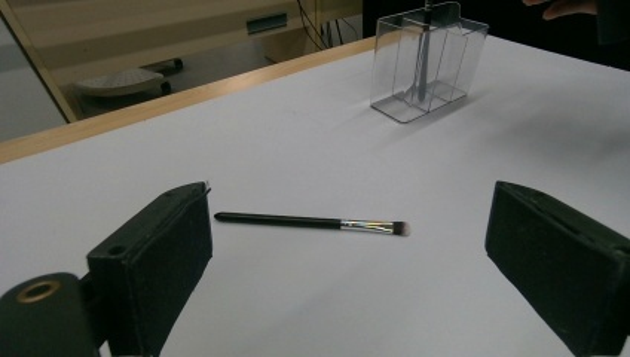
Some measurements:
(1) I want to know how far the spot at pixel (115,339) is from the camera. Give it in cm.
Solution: 6.4 cm.
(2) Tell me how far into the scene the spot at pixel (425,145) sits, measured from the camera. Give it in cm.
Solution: 33.7 cm.
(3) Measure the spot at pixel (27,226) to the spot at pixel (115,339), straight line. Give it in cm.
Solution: 27.9 cm.
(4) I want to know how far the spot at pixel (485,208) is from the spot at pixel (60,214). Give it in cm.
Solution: 35.8 cm.
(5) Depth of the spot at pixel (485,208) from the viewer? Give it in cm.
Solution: 26.6 cm.
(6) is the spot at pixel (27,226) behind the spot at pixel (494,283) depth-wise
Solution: Yes.
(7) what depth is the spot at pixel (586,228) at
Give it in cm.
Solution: 6.6 cm.
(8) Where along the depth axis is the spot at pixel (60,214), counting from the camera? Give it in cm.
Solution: 27.3 cm.
